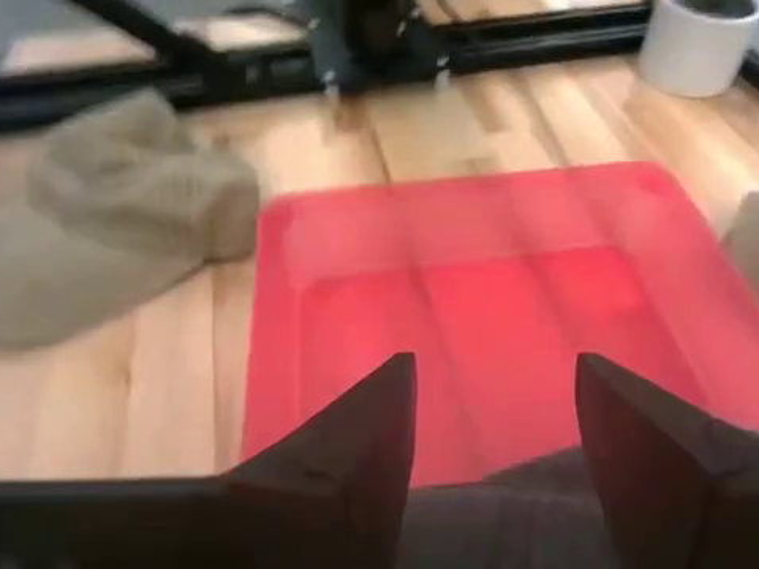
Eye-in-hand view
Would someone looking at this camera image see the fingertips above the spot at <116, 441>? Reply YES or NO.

YES.

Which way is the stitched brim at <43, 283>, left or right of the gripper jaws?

Confirmed: left.

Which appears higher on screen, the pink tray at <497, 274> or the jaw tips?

In the shot, the pink tray at <497, 274> appears higher than the jaw tips.

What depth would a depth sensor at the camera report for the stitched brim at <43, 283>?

Depth: 305 mm.

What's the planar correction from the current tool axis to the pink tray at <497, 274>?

You'd move 19 mm right and 60 mm down.

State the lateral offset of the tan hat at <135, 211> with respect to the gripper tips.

It comes to 209 mm left.

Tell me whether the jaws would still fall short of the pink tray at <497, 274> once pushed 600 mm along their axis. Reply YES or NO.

NO

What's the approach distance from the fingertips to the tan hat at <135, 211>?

216 mm forward.

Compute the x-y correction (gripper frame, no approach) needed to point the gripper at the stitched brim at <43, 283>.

It's 258 mm left and 50 mm down.

